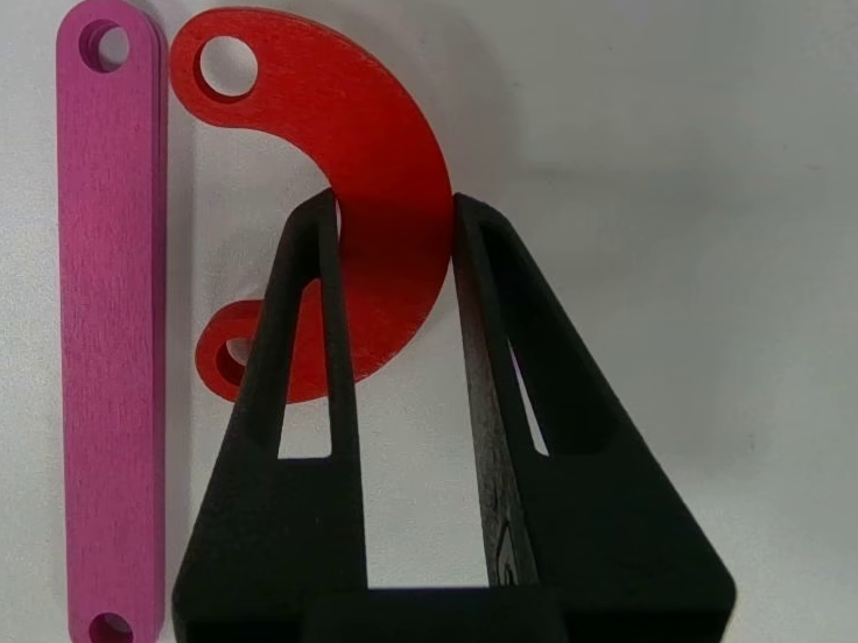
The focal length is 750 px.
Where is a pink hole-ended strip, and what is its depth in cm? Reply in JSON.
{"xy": [108, 326], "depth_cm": 13.9}
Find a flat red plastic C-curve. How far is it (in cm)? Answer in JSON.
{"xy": [351, 188], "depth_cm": 12.2}
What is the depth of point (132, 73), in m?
0.133
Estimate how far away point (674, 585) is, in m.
0.066
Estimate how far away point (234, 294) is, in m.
0.142
